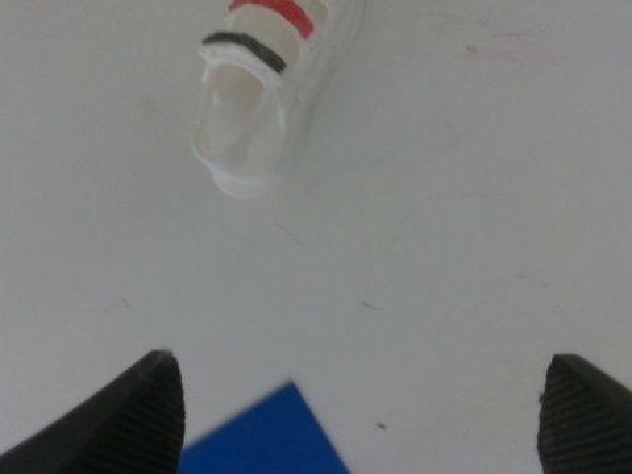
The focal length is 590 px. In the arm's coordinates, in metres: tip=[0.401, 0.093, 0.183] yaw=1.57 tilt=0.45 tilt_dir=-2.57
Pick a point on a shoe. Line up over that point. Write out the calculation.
Shoe: at (263, 79)
Spot straight below the gripper: (431, 314)
Error right in the picture: about -0.067 m
Error up in the picture: about 0.105 m
Picture right, in the arm's axes = (cos(yaw), sin(yaw)) = (cos(1.57), sin(1.57)) = (0.001, 1.000)
Picture up, in the arm's axes = (-sin(yaw), cos(yaw)) = (-1.000, 0.001)
Move = error right * picture right + error up * picture up = -0.067 * (0.001, 1.000) + 0.105 * (-1.000, 0.001) = (-0.105, -0.067) m
Goal = tip + move = (0.401, 0.093) + (-0.105, -0.067) = (0.296, 0.026) m
Distance to move = sqrt((-0.105)^2 + (-0.067)^2) = 0.125 m
Lined up before moving (within 0.02 m)? 0.125 >= 0.02, so no
